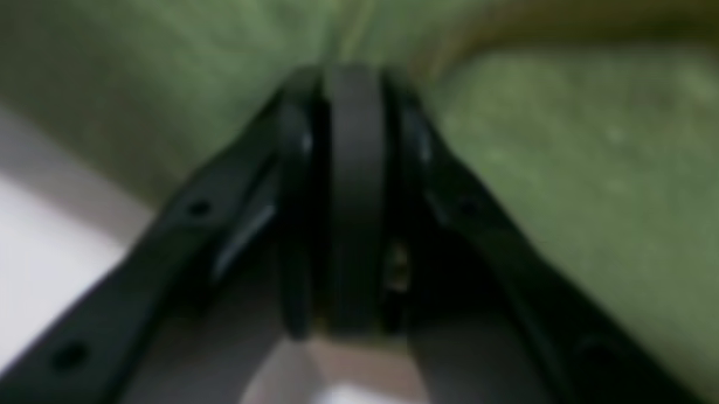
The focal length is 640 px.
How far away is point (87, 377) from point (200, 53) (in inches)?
2.51

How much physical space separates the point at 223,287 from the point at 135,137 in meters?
0.047

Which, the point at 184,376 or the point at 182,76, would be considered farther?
the point at 182,76

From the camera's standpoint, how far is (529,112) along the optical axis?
0.140 meters

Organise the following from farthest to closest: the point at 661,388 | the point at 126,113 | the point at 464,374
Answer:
the point at 126,113 > the point at 464,374 > the point at 661,388

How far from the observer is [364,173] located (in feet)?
0.283

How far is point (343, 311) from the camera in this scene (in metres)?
0.094

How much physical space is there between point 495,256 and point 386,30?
0.232ft

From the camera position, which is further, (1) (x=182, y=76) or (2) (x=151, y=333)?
(1) (x=182, y=76)

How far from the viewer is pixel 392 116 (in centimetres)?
8.9

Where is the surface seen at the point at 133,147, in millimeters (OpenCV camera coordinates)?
(-40, -10, 110)

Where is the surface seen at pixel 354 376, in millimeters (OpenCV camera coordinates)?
(-1, 35, 134)

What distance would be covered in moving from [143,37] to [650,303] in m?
0.117

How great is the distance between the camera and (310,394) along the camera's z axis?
0.131m

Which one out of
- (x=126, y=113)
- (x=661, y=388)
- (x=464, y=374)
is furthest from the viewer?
(x=126, y=113)

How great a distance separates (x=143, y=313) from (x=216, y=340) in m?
0.014

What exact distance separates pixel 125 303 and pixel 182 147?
0.048 meters

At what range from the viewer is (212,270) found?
0.232 ft

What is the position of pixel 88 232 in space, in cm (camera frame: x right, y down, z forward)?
(-5.3, 0.6, 12.3)

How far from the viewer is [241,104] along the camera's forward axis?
10.6cm

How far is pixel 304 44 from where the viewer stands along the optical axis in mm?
112

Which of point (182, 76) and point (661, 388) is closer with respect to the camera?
point (661, 388)

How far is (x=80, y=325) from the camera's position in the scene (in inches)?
2.39
